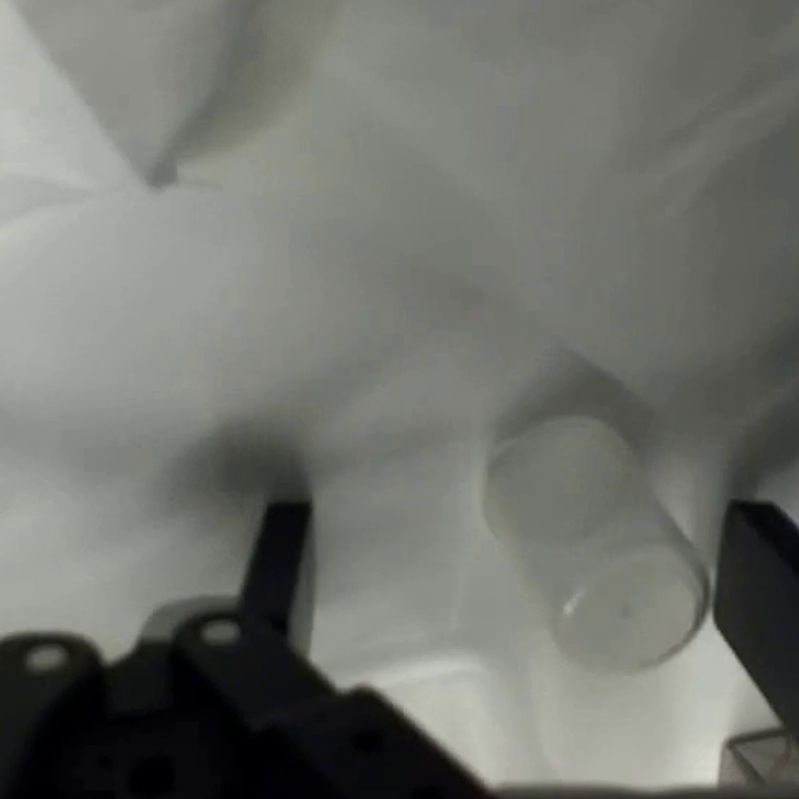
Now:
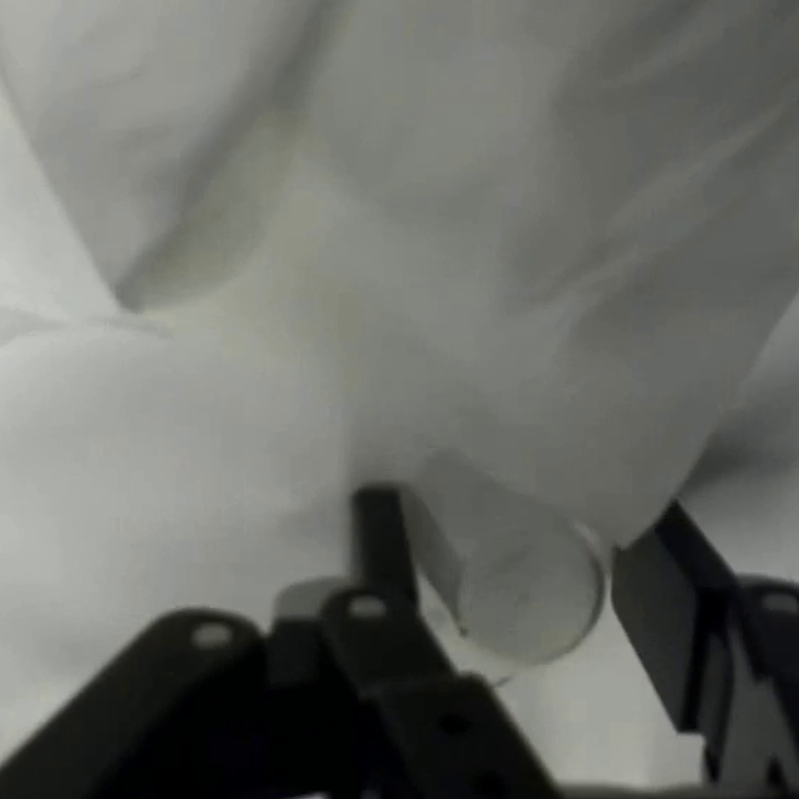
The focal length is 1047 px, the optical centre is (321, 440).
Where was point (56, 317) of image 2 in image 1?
[83, 181]
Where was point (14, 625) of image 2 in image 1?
[84, 510]
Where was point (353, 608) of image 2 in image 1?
on the gripper
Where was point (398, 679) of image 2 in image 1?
on the gripper
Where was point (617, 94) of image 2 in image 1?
out of view
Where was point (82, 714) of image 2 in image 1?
on the gripper
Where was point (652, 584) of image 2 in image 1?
on the gripper
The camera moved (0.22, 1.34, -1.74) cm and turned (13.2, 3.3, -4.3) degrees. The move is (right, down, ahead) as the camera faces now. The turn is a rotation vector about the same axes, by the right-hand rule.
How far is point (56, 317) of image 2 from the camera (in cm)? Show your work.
Match in image 1: (83, 181)
Lens distortion: small
Without the rotation = (83, 181) rotated by (-13.2, -3.3, 4.3) degrees = (38, 406)
Parallax in y = 406 - 317 = 89 px
Pixels from centre = 406 - 440 = -34 px
Depth = (focal length × move down - pixels from centre × move ahead) / parallax = (1047 × 1.34 - (-34) × (-1.74)) / 89 = (1402.98 - 59.16) / 89 = 1343.82 / 89 = 15.1 cm
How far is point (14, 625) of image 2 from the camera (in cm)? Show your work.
Match in image 1: (84, 510)
Lens distortion: small
Without the rotation = (84, 510) rotated by (-13.2, -3.3, 4.3) degrees = (-6, 742)
Parallax in y = 742 - 625 = 117 px
Pixels from centre = 742 - 440 = 302 px
Depth = (focal length × move down - pixels from centre × move ahead) / parallax = (1047 × 1.34 - 302 × (-1.74)) / 117 = (1402.98 - (-525.48)) / 117 = 1928.46 / 117 = 16.5 cm
